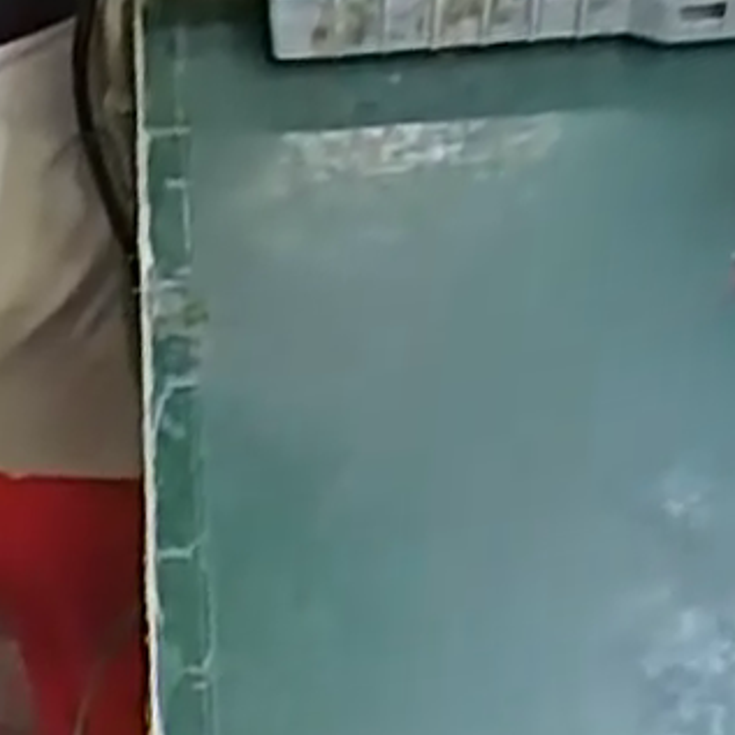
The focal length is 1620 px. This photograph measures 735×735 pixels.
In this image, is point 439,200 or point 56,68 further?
point 56,68

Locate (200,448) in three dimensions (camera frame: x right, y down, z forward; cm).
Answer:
(-4.4, 2.1, 42.5)

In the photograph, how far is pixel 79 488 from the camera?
0.801 m

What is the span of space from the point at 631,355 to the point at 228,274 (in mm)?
117

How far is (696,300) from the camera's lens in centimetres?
47.0

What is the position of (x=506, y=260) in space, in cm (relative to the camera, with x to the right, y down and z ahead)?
(4.0, -3.1, 47.2)

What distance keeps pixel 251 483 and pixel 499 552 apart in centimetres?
6.5

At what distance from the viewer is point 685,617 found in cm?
39.2

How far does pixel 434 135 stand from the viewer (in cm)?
51.1

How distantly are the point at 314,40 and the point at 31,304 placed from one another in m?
0.223

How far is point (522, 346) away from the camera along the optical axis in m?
0.449

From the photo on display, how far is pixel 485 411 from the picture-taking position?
43.1 centimetres

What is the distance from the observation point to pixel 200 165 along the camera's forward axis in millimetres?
510

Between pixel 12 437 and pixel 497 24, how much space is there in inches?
12.89

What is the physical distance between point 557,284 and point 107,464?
1.153ft

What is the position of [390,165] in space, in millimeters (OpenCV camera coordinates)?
(7, -62, 503)

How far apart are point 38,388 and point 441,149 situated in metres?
0.277

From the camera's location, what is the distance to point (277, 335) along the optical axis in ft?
1.483

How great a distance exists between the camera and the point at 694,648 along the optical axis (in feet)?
1.256
